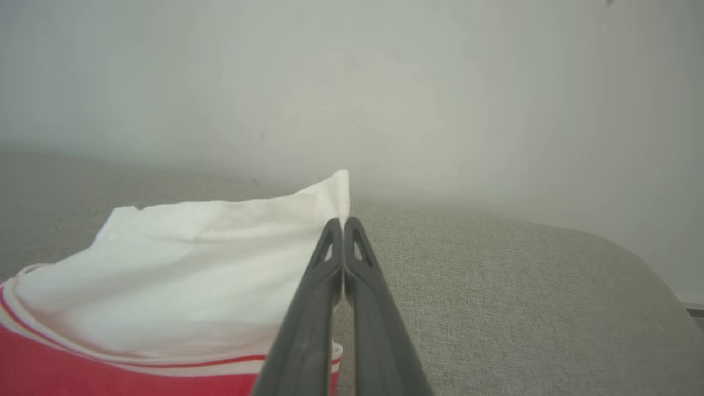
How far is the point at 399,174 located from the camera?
1.314 ft

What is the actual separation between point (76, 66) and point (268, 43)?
28.2 centimetres

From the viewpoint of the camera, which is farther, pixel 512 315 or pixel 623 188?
pixel 623 188

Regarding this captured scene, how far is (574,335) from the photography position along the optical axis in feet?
0.648

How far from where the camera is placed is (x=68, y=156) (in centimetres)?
43.0

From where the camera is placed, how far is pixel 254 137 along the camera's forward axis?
0.389m

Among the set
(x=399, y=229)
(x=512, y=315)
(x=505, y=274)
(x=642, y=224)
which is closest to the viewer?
(x=512, y=315)

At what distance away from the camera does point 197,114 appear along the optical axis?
14.76 inches

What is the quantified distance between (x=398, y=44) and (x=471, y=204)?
25.1 cm

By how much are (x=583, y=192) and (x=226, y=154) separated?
53.4cm

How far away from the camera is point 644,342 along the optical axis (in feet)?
0.651

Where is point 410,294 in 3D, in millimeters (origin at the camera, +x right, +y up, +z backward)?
(45, -59, -212)

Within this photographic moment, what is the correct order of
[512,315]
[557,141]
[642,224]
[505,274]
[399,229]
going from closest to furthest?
[512,315] → [505,274] → [399,229] → [557,141] → [642,224]

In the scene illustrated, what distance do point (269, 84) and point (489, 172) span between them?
321 millimetres

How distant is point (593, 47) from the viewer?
0.272 metres

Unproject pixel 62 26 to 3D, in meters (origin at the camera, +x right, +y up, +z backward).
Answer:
(-0.371, 0.246, -0.312)

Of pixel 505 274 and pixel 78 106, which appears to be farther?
pixel 78 106

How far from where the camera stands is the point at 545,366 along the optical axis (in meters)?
0.178

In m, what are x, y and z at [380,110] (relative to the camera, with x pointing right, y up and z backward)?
(0.034, 0.139, -0.346)

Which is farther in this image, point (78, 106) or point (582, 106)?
point (78, 106)

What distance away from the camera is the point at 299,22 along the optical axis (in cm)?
29.3

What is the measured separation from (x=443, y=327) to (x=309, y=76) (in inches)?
12.23

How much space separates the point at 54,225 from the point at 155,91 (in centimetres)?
21.6
